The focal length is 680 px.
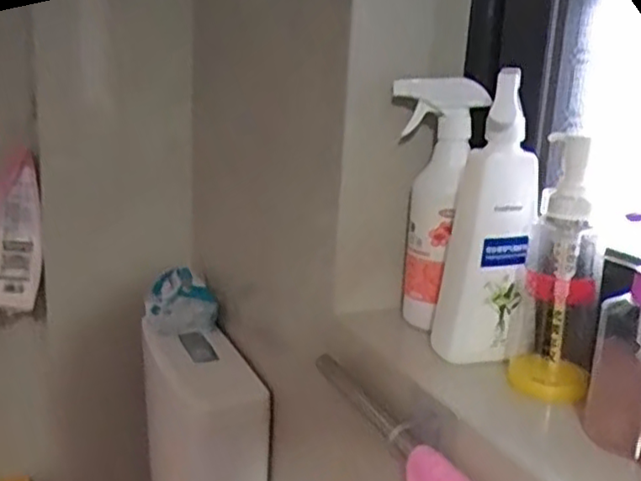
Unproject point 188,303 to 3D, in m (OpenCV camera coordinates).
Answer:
(-0.202, 0.097, 1.042)

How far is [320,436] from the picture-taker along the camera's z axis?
900mm

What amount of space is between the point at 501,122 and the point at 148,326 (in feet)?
2.247

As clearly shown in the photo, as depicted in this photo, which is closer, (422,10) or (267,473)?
(422,10)

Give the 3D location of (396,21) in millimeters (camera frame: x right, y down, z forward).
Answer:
(74, -214, 665)

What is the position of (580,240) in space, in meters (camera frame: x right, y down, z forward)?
(0.195, 0.000, 0.512)

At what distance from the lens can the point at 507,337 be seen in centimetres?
57.9

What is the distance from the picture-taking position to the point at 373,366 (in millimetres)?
655

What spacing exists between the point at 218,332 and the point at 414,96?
0.549m

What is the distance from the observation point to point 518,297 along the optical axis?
577mm

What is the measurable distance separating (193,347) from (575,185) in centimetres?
68.4

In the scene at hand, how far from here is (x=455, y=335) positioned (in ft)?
1.906

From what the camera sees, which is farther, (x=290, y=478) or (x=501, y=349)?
(x=290, y=478)

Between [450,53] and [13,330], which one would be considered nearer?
[450,53]

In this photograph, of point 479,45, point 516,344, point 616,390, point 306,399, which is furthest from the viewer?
point 306,399

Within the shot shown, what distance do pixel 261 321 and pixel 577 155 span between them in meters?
0.636

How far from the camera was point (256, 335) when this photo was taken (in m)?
1.030

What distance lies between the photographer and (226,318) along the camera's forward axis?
1.034 m

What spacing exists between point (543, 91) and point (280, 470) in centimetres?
61.0

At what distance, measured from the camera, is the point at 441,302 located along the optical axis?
597mm

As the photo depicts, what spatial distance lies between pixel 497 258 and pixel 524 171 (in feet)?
0.246

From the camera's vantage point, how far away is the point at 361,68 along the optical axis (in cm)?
63.9

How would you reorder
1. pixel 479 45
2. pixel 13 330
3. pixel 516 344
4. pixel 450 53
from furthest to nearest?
pixel 13 330 → pixel 450 53 → pixel 479 45 → pixel 516 344
